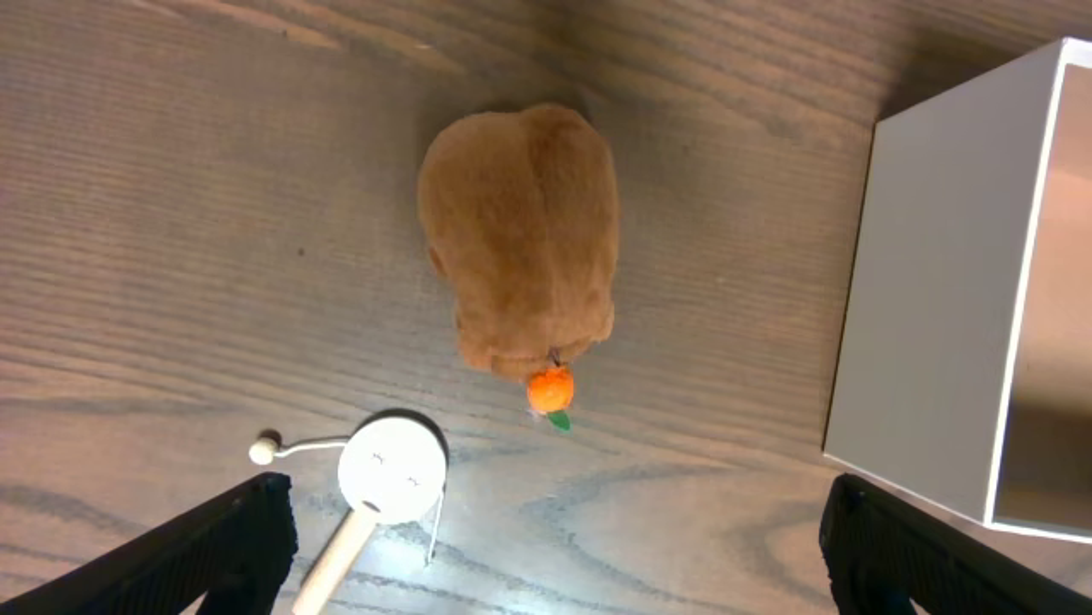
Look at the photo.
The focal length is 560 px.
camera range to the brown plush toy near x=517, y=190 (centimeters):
20
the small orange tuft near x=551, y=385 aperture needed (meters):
0.02
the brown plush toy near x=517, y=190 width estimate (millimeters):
74
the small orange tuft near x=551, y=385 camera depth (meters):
0.24
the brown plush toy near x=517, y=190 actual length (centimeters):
12
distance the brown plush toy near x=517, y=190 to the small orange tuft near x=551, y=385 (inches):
3
